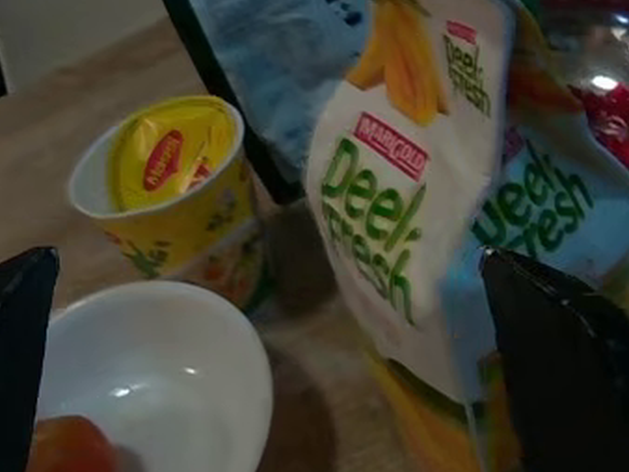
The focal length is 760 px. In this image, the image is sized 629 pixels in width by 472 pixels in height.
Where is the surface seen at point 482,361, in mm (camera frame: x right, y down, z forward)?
(42, 31, 199)

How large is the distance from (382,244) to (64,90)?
0.52 m

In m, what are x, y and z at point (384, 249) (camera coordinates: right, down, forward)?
(0.018, 0.004, 0.201)

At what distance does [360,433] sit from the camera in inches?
12.38

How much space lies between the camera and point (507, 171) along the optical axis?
0.18 meters

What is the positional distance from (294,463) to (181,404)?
5.8 cm

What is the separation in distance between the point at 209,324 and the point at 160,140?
96 millimetres

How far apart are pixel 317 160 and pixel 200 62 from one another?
16.5 cm

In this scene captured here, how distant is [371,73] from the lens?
0.692ft

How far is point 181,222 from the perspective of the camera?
0.32 metres

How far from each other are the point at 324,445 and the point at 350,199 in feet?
0.45

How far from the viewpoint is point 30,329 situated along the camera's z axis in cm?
9.2

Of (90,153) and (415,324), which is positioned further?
(90,153)

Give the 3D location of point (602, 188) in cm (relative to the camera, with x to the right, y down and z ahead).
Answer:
(6.9, -1.2, 19.3)

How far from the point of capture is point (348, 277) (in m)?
0.23

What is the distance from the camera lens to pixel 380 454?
12.03 inches

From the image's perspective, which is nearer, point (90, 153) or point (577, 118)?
point (577, 118)

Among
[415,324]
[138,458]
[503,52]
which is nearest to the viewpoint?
[503,52]

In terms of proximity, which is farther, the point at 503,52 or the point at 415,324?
the point at 415,324

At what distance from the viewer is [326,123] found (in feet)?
0.74

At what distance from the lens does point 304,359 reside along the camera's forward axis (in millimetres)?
352

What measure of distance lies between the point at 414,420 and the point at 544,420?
15.9cm

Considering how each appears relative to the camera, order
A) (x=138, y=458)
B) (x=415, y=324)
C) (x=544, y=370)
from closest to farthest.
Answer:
1. (x=544, y=370)
2. (x=415, y=324)
3. (x=138, y=458)
